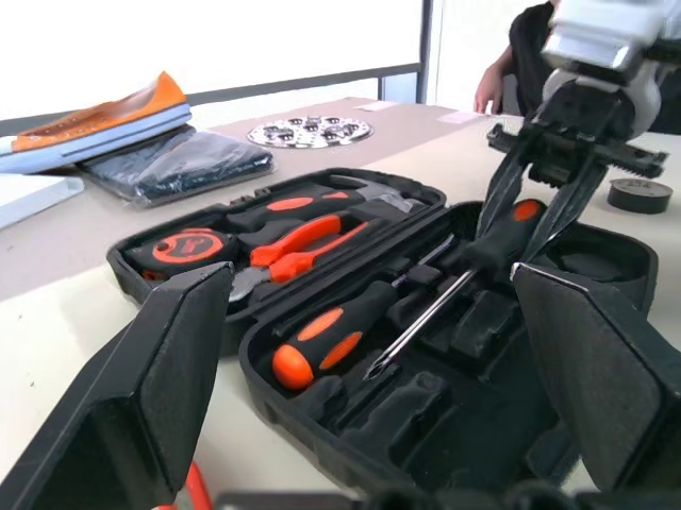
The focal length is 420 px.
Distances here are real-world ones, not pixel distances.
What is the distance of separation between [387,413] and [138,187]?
1.146ft

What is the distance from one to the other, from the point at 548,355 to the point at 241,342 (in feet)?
0.512

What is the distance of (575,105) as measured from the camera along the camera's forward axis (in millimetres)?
238

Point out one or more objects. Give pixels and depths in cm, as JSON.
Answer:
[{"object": "tape measure", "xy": [176, 250], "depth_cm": 27.0}, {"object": "dark roll", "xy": [638, 193], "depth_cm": 37.7}]

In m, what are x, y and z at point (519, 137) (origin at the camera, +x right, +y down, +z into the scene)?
(0.111, -0.073, 0.256)

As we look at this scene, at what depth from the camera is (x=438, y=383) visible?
0.180 meters

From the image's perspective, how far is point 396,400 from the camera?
170mm

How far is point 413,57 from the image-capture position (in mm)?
1374

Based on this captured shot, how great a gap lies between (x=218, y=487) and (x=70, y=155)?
1.505ft

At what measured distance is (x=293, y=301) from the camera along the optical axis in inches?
8.76

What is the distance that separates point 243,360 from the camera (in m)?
0.182

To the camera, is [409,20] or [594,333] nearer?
[594,333]

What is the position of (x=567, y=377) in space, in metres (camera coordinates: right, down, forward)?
(0.044, 0.023, 0.080)

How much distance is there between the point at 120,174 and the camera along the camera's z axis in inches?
17.72

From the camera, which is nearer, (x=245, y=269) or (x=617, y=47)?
(x=617, y=47)

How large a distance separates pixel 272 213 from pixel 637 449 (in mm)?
282

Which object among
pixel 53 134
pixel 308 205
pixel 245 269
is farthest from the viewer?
pixel 53 134

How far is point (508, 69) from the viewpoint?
1.079 metres
